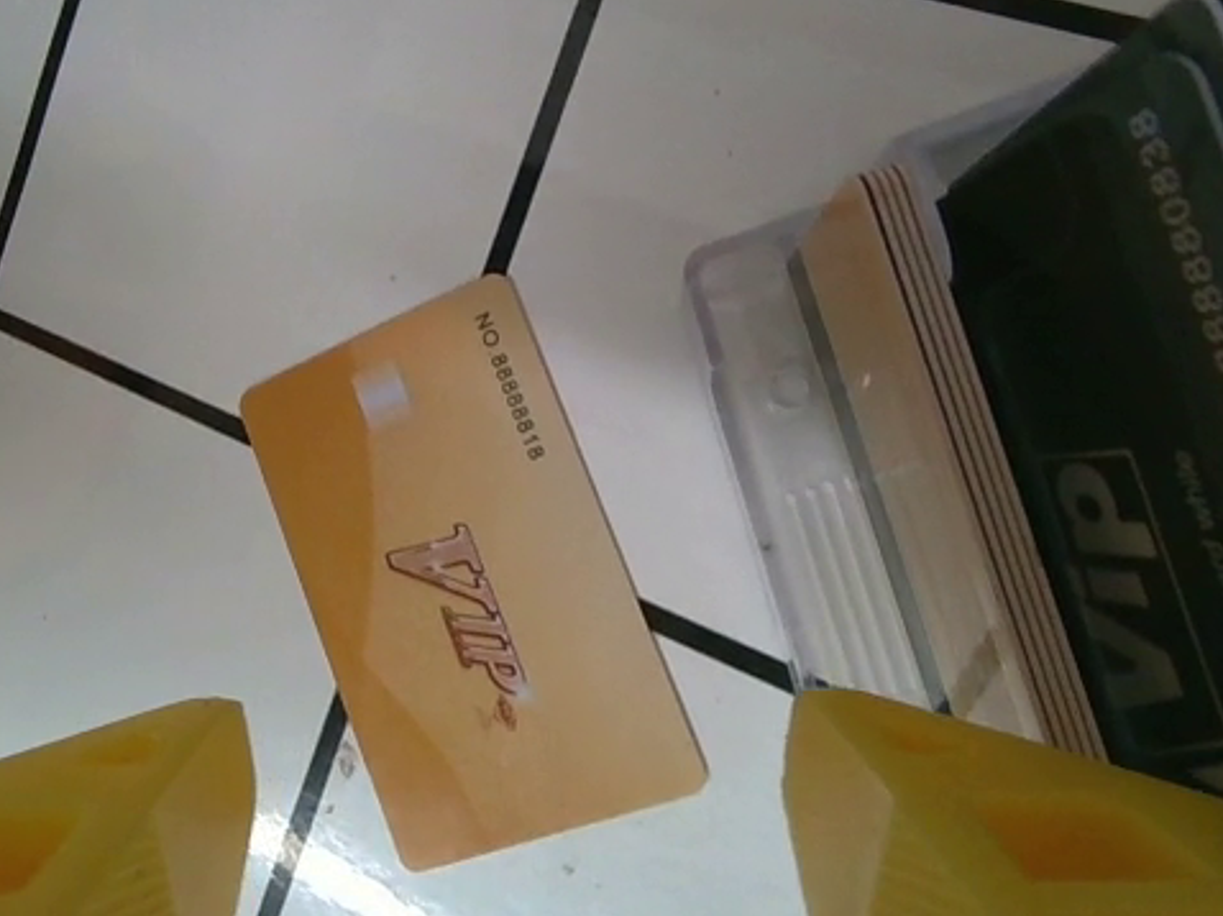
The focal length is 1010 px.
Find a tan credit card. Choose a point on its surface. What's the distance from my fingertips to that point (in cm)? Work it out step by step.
Where the fingertips would meet: pixel (517, 747), depth ~ 9.3 cm
Tan credit card: pixel (500, 669), depth ~ 16.1 cm
Forward = object depth - fingertip depth = 16.1 - 9.3 = 6.8 cm
Right of the fingertips ~ -0.1 cm
Down from the fingertips ~ 1.3 cm
Total distance = sqrt(forward**2 + right**2 + down**2) = sqrt(6.8**2 + (-0.1)**2 + 1.3**2) = 6.9 cm
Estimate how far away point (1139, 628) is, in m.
0.09
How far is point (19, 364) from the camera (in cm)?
19.4
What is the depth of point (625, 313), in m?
0.15
